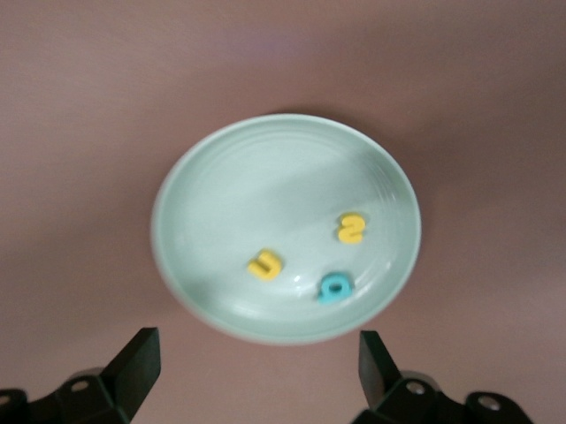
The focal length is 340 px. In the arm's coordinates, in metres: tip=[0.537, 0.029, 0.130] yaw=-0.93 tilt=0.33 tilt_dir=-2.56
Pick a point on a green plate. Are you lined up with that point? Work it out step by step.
Green plate: pixel (270, 185)
Spot straight below the gripper: (272, 223)
Error right in the picture ≈ -0.001 m
Error up in the picture ≈ 0.033 m
Picture right, in the arm's axes = (cos(yaw), sin(yaw)) = (cos(-0.93), sin(-0.93)) = (0.598, -0.802)
Picture up, in the arm's axes = (-sin(yaw), cos(yaw)) = (0.802, 0.598)
Move = error right × picture right + error up × picture up = -0.001 × (0.598, -0.802) + 0.033 × (0.802, 0.598) = (0.026, 0.021) m
New position = tip + move = (0.537, 0.029) + (0.026, 0.021) = (0.563, 0.050) m
Length of the move = √(0.026² + 0.021²) = 0.033 m
Lined up (within 0.02 m)? 0.033 ≥ 0.02, so no
